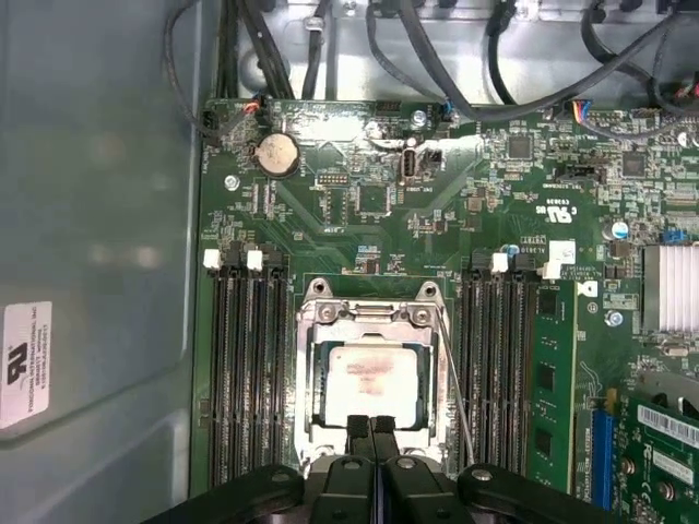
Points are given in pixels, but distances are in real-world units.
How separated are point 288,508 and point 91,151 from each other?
0.395ft

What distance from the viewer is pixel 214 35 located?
0.235 meters

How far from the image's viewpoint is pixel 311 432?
0.690ft

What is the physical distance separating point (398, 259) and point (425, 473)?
124 millimetres

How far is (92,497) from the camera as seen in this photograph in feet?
0.469

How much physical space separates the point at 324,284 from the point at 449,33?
153 millimetres

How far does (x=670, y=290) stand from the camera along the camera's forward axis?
0.681 ft

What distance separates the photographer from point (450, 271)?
219 millimetres

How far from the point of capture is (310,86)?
23.6cm

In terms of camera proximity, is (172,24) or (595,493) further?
(595,493)

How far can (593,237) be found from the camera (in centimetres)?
21.8

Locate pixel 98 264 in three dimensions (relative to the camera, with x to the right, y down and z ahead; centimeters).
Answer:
(-8.2, -0.1, 14.2)

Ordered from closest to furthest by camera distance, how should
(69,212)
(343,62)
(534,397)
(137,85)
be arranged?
(69,212)
(137,85)
(534,397)
(343,62)

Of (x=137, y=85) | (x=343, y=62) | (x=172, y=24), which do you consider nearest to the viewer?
(x=137, y=85)

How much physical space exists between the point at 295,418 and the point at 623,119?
22.6 centimetres

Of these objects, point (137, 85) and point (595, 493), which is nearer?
point (137, 85)

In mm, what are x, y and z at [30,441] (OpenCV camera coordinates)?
(-84, 46, 113)

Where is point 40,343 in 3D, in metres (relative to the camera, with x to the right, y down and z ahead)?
(-0.083, 0.021, 0.116)

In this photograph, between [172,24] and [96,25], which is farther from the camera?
[172,24]

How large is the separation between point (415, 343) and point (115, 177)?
0.484 ft

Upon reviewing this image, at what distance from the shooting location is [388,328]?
21.1cm

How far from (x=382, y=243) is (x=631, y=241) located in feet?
0.414

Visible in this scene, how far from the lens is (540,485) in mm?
101
